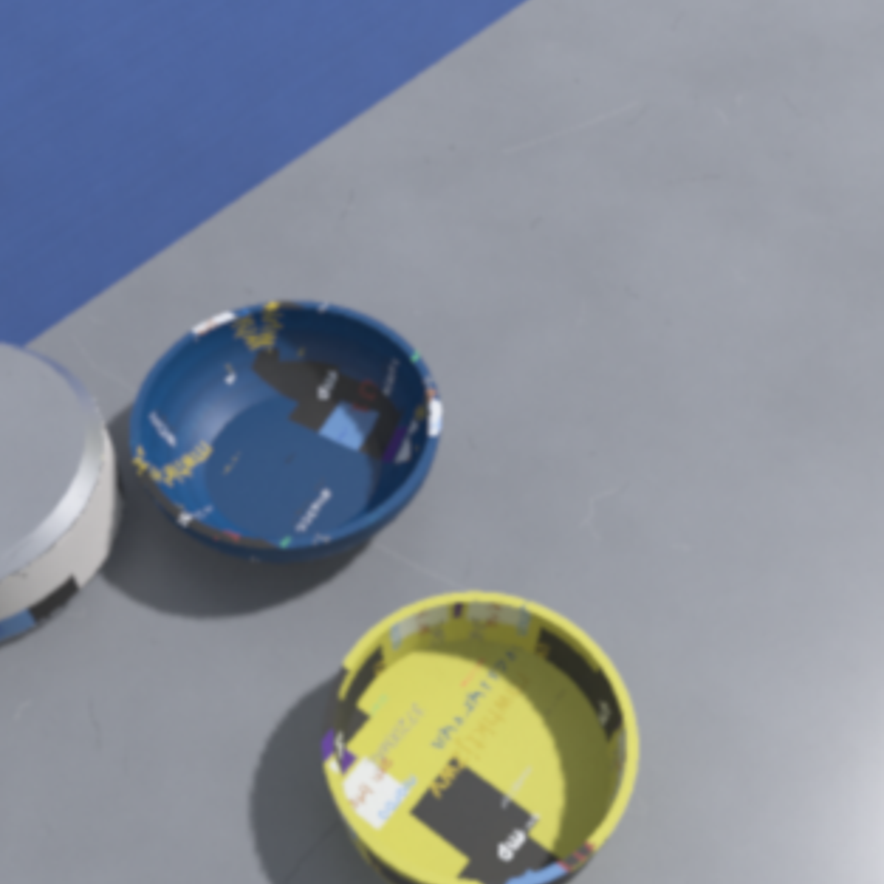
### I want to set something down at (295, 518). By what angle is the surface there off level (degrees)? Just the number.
0

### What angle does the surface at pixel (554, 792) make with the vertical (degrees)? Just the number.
90

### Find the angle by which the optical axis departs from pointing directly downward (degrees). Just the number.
36

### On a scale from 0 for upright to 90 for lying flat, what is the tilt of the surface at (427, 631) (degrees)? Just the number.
5

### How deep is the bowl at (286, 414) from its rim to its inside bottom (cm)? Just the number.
2.4

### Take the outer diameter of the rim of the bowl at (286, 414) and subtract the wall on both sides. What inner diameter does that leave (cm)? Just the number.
8.1

